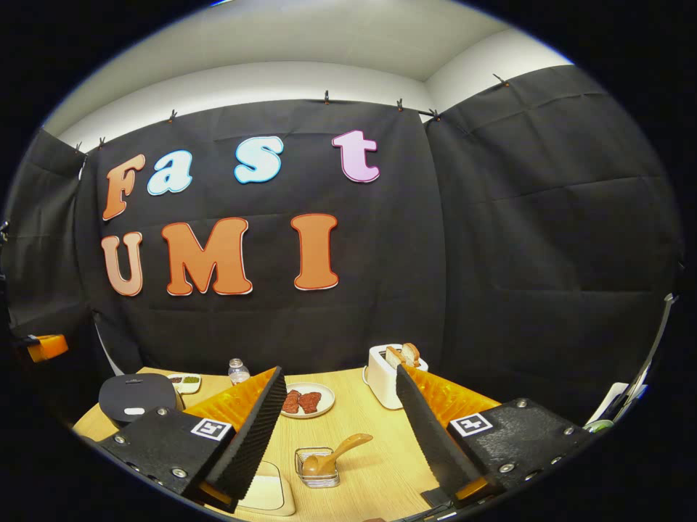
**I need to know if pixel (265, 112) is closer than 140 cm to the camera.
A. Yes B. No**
A

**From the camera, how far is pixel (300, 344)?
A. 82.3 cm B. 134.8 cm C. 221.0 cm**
A

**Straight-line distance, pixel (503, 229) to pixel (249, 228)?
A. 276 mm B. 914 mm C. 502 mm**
B

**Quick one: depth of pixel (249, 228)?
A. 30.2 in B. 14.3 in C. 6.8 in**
A

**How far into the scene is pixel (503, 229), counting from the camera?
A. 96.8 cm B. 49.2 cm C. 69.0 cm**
C

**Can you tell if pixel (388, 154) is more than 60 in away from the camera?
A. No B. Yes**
A

